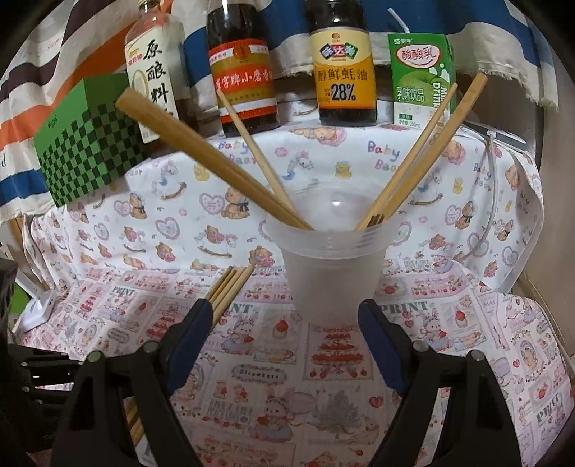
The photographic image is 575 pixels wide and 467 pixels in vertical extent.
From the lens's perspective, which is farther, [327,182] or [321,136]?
[327,182]

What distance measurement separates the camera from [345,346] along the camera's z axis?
0.160 meters

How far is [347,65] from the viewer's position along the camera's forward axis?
136mm

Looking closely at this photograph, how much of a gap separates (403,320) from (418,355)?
121 millimetres

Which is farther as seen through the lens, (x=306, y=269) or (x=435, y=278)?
(x=435, y=278)

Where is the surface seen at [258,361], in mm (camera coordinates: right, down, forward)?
(-22, 96, 158)

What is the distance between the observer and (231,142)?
0.580 feet

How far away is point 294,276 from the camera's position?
158 millimetres

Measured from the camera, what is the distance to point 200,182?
197 millimetres

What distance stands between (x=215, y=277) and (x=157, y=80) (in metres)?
0.238

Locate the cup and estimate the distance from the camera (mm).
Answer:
(332,272), 131 mm

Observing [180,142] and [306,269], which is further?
[306,269]

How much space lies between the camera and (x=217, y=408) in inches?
4.85

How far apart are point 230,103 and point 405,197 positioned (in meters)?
0.173

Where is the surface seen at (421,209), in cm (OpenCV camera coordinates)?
(13.9, -3.3, 19.4)

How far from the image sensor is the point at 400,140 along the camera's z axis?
0.518 ft

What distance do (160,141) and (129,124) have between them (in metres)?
0.057

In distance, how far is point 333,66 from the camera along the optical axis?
0.461 feet
